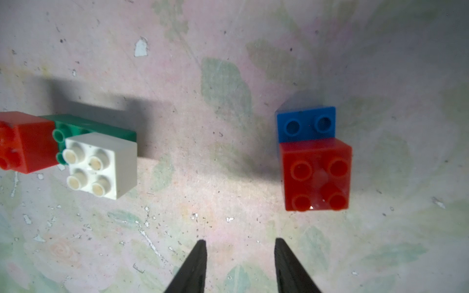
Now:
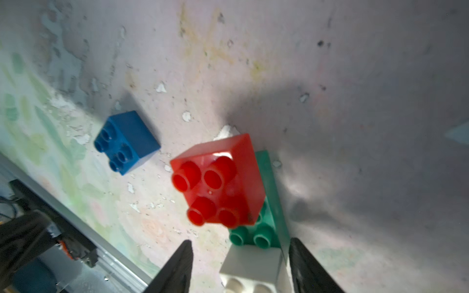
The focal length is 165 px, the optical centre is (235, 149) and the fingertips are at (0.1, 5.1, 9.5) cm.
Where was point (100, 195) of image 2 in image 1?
[10, 250]
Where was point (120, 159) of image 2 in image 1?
out of view
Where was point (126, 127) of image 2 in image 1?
out of view
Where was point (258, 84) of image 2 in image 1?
[51, 78]
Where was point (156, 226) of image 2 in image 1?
[62, 245]
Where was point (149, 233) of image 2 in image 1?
[62, 260]
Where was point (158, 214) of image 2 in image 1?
[57, 230]
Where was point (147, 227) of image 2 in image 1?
[58, 254]
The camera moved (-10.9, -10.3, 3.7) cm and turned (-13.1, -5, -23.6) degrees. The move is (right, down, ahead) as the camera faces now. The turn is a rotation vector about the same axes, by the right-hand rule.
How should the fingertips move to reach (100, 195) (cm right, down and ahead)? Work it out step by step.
Match in image 1: (10, 250)
Lens distortion: small
With the camera's turn undone = (10, 250) rotated by (13.1, 5, 23.6) degrees = (44, 119)
Disparity in y = 119 − 195 = -76 px
Pixels from centre = 119 − 149 = -30 px
Depth = (focal length × move down − pixels from centre × move ahead) ÷ disparity = (165 × (-10.3) − (-30) × 3.7) ÷ (-76) = (-1699.5 − (-111)) ÷ (-76) = -1588.5 ÷ (-76) = 20.9 cm
Right of the camera ≈ -17.2 cm
Down from the camera ≈ 5.5 cm
From the fingertips = (right, down, depth) − fingertips = (-17.2, 5.5, 20.9) − (0.1, 5.1, 9.5) = (-17.3, 0.4, 11.4) cm
Between the fingers? no
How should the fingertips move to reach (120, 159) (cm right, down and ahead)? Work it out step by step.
Match in image 1: out of view, so can't triangulate
Depth by eye ≈ 11.4 cm
Right of the camera = (x − centre x) × depth ÷ focal length = (120 − 235) × 11.4 ÷ 165 = -7.9 cm
Down from the camera = (y − centre y) × depth ÷ focal length = (159 − 149) × 11.4 ÷ 165 = 0.7 cm
From the fingertips = (right, down, depth) − fingertips = (-7.9, 0.7, 11.4) − (0.1, 5.1, 9.5) = (-8.0, -4.4, 1.9) cm
Between the fingers? no
